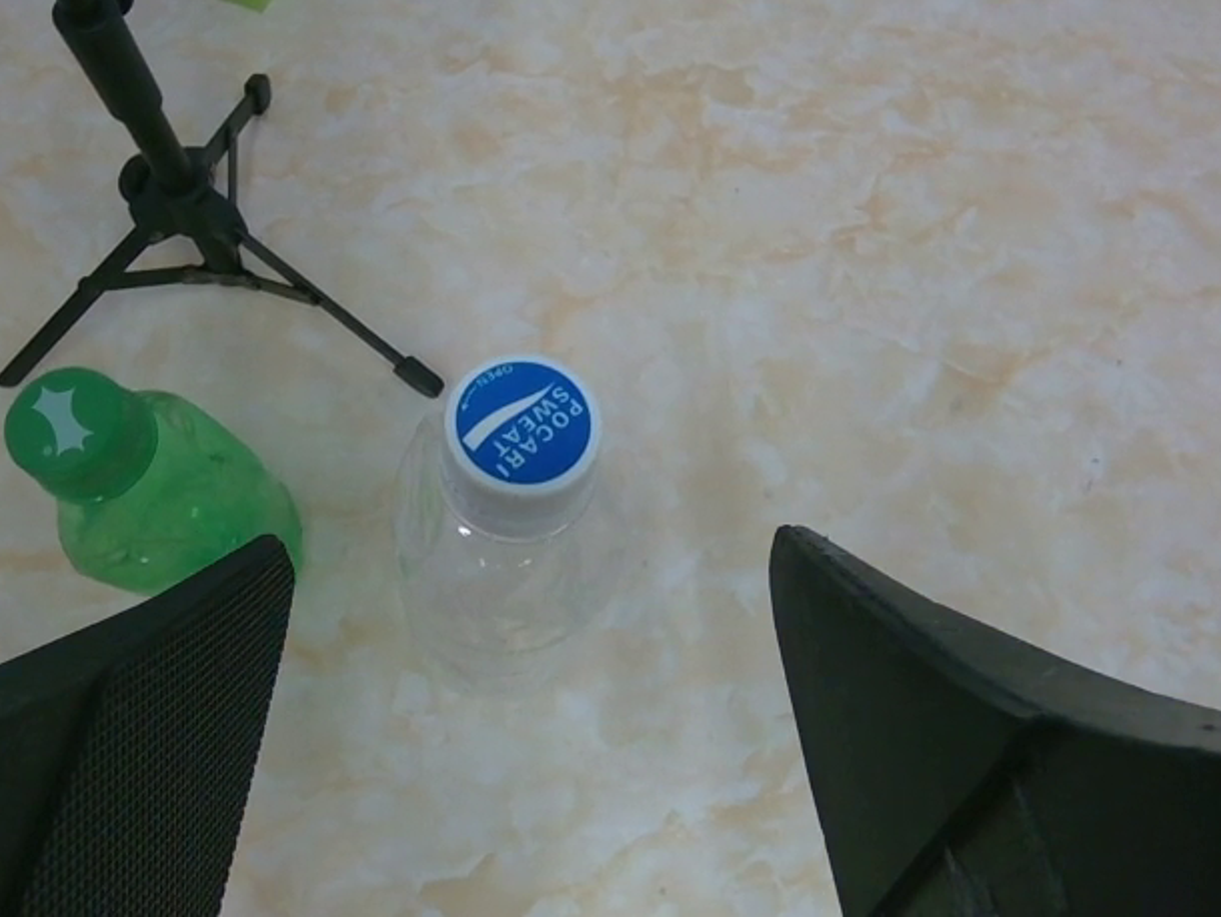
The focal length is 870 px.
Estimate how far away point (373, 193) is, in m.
0.422
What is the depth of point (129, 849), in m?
0.087
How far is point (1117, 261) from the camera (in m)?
0.426
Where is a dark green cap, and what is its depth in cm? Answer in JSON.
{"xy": [79, 425], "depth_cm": 20.7}
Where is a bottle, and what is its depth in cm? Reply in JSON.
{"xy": [167, 491], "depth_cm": 23.5}
